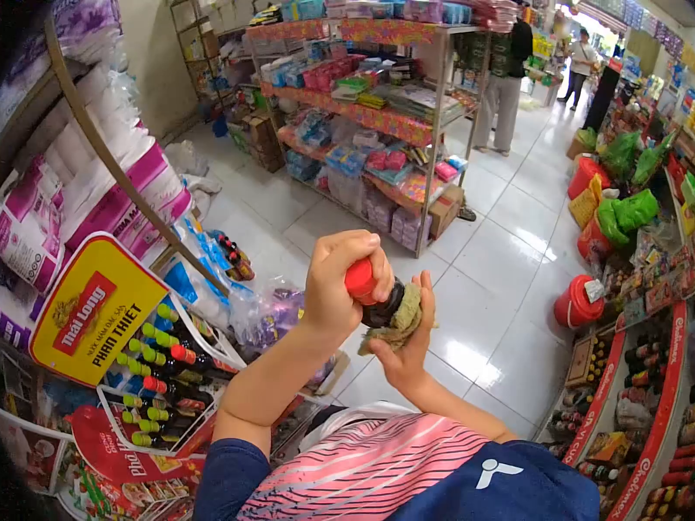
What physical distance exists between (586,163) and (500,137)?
759mm

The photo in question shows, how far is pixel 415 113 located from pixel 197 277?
0.90m

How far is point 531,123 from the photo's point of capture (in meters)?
2.05

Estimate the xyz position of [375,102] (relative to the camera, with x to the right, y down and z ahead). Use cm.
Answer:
(9.6, -60.7, 89.3)

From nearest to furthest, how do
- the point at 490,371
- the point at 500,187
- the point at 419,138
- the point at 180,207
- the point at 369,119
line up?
1. the point at 180,207
2. the point at 419,138
3. the point at 369,119
4. the point at 490,371
5. the point at 500,187

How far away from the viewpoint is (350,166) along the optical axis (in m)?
1.27

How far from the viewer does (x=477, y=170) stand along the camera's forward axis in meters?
1.76

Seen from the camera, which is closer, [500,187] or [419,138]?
[419,138]

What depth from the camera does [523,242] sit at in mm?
1445

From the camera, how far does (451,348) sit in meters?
1.25

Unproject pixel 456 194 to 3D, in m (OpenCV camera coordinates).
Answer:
(0.585, -0.358, 1.326)

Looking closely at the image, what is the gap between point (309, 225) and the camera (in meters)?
1.78

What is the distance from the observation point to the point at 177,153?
5.999 feet

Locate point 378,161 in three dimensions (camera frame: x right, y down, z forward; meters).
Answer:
(0.139, -0.470, 1.200)

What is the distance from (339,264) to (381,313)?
4.04 inches

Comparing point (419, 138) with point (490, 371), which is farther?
point (490, 371)

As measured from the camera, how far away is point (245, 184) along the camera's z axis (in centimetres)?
194.8

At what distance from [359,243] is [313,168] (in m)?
1.73

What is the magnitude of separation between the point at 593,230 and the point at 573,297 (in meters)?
0.57

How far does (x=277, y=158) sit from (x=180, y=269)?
136.8 centimetres

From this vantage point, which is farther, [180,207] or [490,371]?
[490,371]

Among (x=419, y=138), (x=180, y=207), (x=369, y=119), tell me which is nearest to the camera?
(x=180, y=207)

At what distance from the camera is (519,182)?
1.67 m
